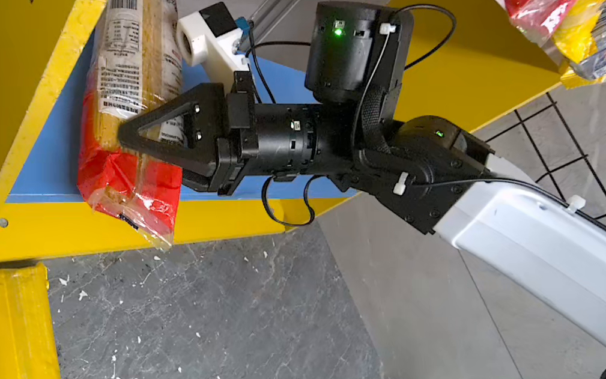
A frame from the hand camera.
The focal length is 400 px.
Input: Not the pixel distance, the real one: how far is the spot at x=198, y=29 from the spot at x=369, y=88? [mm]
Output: 147 mm
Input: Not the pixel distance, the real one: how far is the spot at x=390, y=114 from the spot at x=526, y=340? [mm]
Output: 528 mm
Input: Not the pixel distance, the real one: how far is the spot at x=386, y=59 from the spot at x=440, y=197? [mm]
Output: 102 mm
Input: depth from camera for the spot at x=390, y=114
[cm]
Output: 36.3 cm
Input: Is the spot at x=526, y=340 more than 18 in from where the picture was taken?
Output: Yes
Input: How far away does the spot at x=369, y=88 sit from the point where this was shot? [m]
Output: 0.339 m
